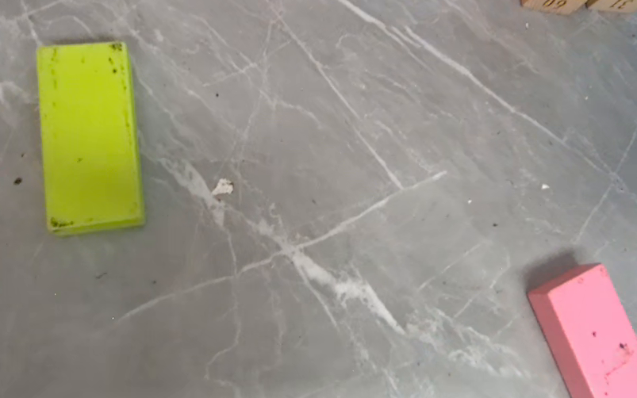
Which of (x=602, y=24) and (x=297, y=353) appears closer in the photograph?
(x=297, y=353)

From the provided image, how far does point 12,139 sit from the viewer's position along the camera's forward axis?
0.190 m

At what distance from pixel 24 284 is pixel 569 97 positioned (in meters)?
0.233

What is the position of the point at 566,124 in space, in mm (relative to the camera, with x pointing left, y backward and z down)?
(-110, -239, -31)

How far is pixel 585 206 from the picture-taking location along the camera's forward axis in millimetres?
233

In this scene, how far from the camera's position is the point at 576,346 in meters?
0.205

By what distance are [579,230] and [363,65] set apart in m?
0.114

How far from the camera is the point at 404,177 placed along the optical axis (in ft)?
0.715

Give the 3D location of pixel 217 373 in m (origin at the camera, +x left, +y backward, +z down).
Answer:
(0.036, -0.191, 0.057)

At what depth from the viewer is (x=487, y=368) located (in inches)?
8.34

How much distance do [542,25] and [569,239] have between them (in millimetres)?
92

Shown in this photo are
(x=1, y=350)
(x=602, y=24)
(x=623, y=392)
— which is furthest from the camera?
(x=602, y=24)

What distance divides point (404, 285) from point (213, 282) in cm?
7.4

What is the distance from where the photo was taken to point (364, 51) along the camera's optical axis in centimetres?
22.4

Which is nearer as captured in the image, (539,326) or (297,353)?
(297,353)

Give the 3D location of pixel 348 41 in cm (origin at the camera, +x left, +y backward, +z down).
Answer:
(-1.2, -22.3, -6.2)

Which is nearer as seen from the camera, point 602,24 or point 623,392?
point 623,392

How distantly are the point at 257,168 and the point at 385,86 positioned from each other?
64mm

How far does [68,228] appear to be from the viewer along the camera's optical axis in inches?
6.92

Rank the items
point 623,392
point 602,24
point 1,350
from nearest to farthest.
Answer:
point 1,350 → point 623,392 → point 602,24

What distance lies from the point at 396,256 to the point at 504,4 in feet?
0.400

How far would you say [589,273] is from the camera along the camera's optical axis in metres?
0.211

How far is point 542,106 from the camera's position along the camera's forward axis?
238mm
